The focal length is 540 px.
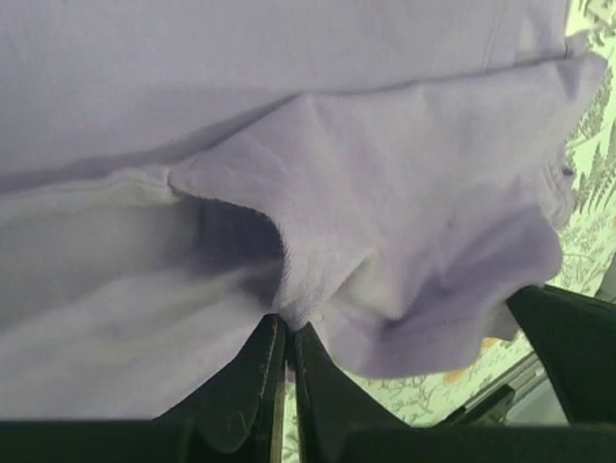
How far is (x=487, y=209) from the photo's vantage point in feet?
0.845

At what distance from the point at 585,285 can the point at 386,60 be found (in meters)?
0.392

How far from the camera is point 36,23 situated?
0.380ft

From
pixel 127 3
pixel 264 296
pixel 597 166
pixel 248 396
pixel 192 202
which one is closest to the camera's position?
pixel 248 396

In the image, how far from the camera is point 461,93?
0.216 m

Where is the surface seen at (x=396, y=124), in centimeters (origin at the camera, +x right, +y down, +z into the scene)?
(3.2, -3.9, 19.8)

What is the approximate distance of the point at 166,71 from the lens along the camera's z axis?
0.140m

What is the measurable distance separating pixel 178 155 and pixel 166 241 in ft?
0.085

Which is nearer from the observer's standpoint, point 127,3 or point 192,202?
point 127,3

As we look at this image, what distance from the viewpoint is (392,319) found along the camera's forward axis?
0.752ft

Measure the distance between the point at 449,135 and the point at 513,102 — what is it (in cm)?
3.9

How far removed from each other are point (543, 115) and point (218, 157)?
170 mm

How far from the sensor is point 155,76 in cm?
13.9

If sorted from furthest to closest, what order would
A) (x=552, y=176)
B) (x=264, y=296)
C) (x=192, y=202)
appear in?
(x=552, y=176)
(x=264, y=296)
(x=192, y=202)

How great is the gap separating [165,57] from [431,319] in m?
0.149

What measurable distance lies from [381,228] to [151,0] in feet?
0.375

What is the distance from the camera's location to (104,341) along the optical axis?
6.34 inches

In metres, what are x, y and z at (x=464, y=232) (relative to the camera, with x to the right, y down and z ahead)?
(0.072, 0.001, 0.250)

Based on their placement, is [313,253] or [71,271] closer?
[71,271]

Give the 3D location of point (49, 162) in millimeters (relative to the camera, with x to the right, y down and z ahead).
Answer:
(-64, -17, 130)

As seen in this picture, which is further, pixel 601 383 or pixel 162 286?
pixel 601 383

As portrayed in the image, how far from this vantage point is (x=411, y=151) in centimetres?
20.8

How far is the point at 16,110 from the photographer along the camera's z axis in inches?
4.75
